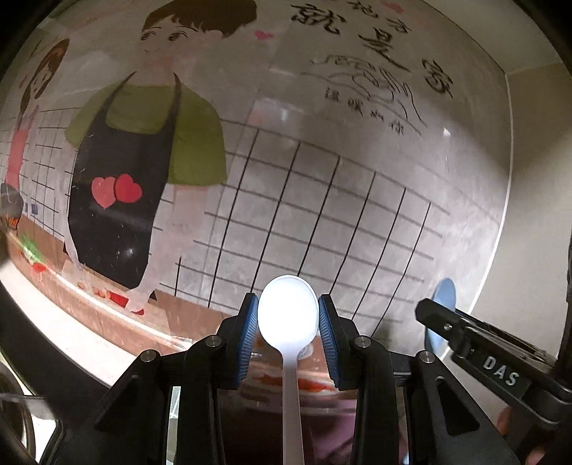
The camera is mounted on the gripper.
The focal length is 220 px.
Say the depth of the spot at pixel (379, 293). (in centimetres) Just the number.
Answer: 23.6
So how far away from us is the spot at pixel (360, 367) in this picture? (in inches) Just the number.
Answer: 2.7
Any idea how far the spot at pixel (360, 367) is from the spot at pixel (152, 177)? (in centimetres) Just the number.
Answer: 23.4
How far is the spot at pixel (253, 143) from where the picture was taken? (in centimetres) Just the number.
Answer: 19.0
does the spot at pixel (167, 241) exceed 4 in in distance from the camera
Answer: yes
